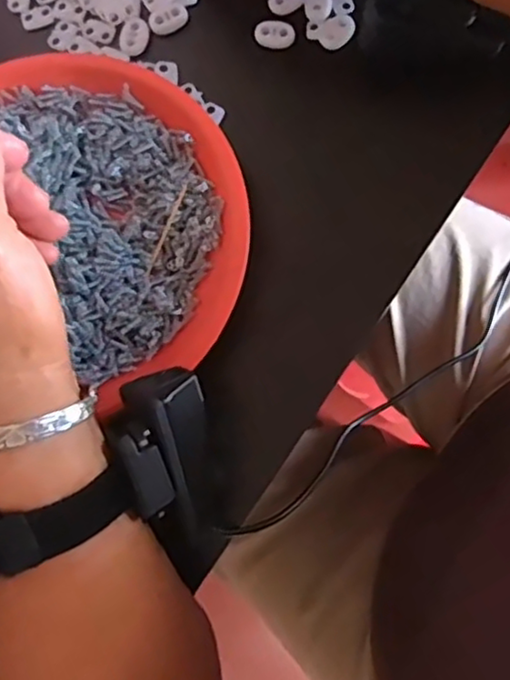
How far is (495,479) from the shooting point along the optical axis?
1.200 feet

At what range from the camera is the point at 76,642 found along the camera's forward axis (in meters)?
0.263

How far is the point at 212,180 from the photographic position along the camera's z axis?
0.331m

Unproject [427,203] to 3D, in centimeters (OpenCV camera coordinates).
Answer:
(9.4, -7.5, 33.7)

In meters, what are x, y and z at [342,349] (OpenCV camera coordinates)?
(0.048, 0.004, 0.346)

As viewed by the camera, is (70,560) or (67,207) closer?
(70,560)

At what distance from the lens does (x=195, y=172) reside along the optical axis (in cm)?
33.5

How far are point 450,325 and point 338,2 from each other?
0.764ft

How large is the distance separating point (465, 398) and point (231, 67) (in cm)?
28.8

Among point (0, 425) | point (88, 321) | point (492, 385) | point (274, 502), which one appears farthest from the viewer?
point (274, 502)

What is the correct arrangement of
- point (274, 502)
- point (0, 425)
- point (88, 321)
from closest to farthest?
point (0, 425) < point (88, 321) < point (274, 502)

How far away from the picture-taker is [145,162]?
34.2 cm

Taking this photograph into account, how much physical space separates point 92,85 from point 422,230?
194mm

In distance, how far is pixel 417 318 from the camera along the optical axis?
1.522 ft

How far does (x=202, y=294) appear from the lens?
329mm

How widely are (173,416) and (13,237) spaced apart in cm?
9.7

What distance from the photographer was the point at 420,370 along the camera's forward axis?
1.572 ft

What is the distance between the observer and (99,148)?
1.139 ft

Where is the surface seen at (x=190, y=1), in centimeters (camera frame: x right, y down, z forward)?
(-3.8, -19.8, 36.3)

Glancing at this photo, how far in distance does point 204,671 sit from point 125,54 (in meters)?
0.319

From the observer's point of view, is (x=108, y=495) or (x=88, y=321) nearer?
(x=108, y=495)

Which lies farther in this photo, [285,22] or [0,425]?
[285,22]

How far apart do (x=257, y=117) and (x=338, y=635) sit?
1.191 feet
